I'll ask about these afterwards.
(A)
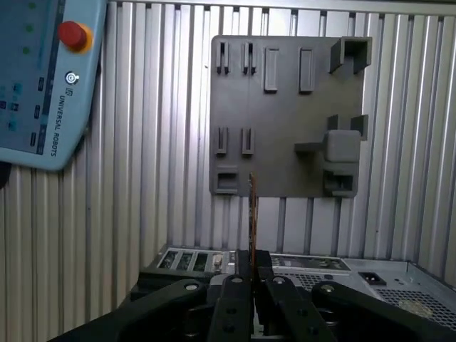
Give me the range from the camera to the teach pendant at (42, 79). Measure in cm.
36cm.
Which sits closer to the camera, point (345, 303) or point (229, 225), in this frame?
Point (345, 303).
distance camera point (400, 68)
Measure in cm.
38cm.
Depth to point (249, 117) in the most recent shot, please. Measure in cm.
38cm.
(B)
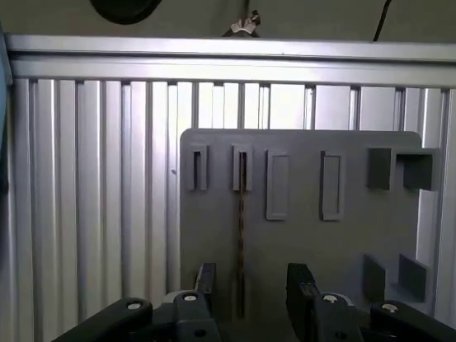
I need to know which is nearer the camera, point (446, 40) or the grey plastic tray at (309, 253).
The grey plastic tray at (309, 253).
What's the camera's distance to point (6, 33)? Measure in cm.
27cm.
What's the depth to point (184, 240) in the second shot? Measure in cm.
28cm.
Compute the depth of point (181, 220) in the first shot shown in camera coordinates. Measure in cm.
40cm.
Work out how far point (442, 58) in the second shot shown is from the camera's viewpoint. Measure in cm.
28cm.
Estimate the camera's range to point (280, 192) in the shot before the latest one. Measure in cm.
39cm.
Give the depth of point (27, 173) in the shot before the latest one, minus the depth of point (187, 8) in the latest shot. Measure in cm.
-66cm.
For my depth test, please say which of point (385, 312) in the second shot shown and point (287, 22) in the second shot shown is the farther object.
Point (287, 22) in the second shot shown.
